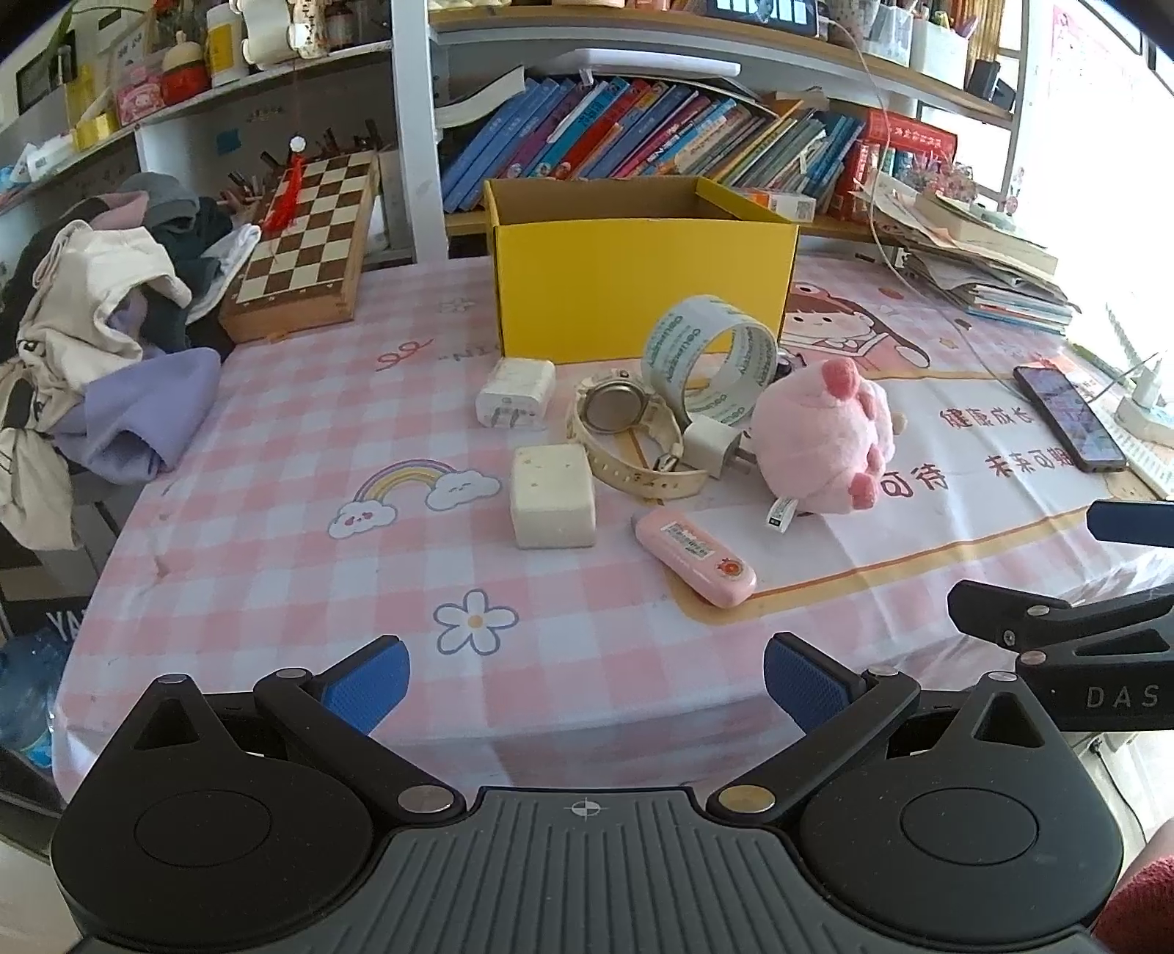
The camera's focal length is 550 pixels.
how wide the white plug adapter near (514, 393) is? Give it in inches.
1.9 in
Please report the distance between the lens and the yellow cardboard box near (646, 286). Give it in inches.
15.3 in
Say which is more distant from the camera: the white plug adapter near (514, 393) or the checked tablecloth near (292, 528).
the white plug adapter
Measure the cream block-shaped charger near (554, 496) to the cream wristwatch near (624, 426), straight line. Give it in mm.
100 mm
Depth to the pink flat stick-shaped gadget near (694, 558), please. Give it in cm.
26.0 cm
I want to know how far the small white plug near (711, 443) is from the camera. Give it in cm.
31.7 cm
